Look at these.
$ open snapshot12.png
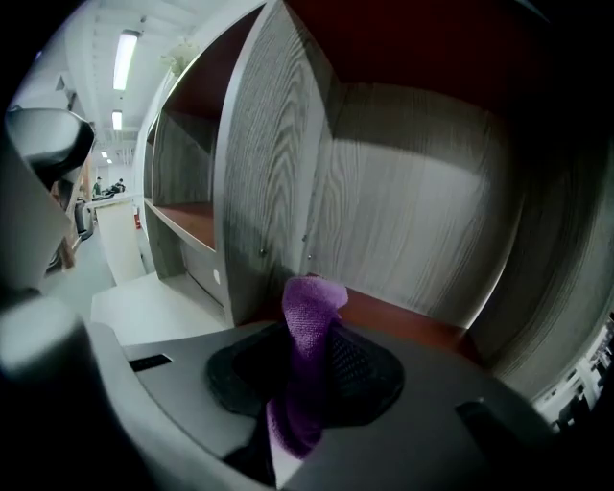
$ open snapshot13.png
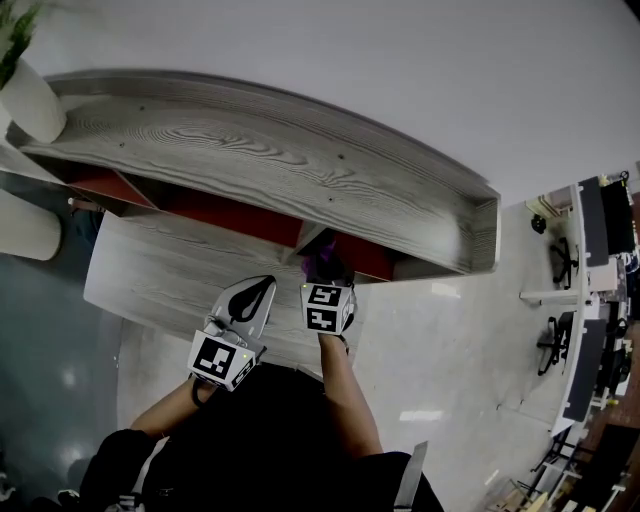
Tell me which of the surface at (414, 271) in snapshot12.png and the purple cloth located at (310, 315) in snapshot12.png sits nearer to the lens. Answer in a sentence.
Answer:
The purple cloth located at (310, 315) in snapshot12.png is closest.
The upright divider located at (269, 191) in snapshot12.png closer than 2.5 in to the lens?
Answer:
no
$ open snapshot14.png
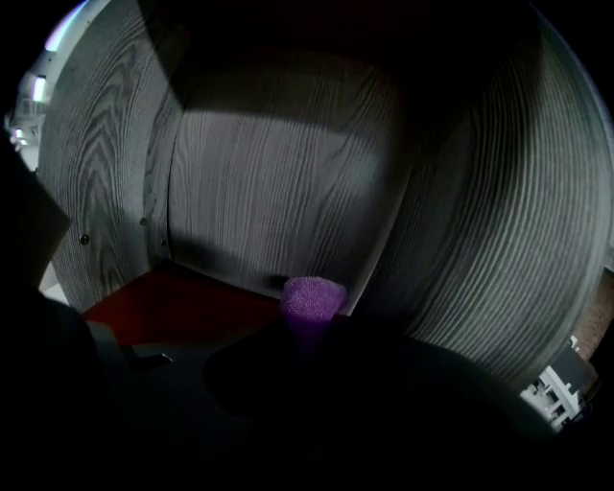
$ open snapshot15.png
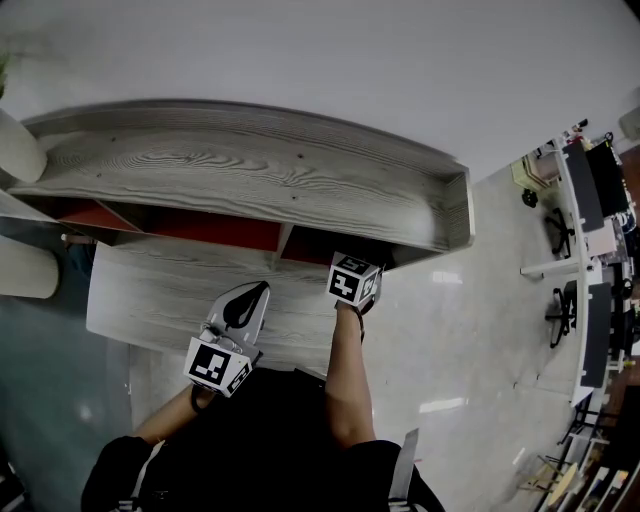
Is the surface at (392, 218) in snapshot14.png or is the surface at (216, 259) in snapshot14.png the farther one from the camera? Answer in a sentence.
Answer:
The surface at (216, 259) in snapshot14.png lies farther out.
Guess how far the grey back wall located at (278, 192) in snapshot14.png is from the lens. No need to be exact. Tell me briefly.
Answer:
Approximately 5 in.
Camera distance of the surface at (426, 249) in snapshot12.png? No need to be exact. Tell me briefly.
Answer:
Roughly 5 in.
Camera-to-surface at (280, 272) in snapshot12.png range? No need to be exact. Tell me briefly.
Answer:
Close to 6 in.
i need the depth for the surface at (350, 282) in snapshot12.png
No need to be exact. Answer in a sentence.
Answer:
I'd say 8 in.
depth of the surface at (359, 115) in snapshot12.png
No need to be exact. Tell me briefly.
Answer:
Estimated at 5 in.
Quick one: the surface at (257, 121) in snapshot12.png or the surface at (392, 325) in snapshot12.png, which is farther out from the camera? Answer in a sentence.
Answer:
That's the surface at (392, 325) in snapshot12.png.
